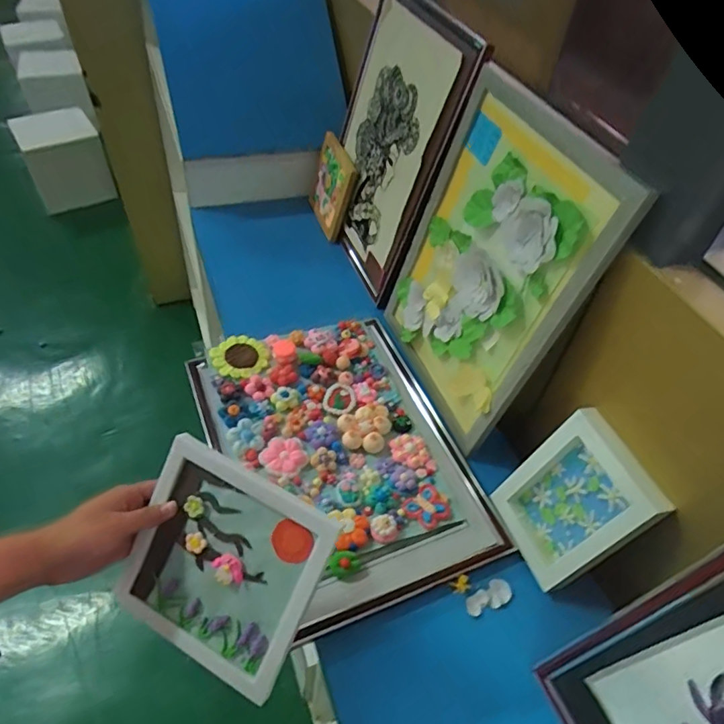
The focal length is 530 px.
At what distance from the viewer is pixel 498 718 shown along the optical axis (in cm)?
56.8

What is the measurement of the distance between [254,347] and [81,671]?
0.975 metres

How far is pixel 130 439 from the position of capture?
5.406ft

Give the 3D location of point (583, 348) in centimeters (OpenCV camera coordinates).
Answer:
(25.7, -1.5, 61.9)

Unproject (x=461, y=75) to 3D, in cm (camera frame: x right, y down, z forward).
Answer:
(12.9, -37.1, 69.1)

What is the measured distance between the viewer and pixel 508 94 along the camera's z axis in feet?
1.978

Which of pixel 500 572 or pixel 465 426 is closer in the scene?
pixel 500 572

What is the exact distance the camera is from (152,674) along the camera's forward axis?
1263mm

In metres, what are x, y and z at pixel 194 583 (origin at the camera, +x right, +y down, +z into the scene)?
(-0.154, 0.203, 0.489)

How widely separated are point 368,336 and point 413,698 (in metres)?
0.497

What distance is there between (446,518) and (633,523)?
21.5 cm

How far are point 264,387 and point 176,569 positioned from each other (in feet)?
1.038

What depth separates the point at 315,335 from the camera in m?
0.835

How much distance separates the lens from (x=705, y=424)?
598 millimetres

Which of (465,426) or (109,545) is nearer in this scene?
(109,545)

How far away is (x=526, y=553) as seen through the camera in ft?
2.124

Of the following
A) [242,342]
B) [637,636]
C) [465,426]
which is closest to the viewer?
[637,636]

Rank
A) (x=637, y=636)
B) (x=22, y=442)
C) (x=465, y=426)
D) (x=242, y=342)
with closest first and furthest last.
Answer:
(x=637, y=636), (x=465, y=426), (x=242, y=342), (x=22, y=442)

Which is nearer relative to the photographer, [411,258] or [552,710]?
[552,710]

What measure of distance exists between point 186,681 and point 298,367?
3.080 ft

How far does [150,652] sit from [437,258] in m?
1.158

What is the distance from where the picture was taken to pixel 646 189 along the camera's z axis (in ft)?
1.556

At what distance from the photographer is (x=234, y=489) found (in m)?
0.481
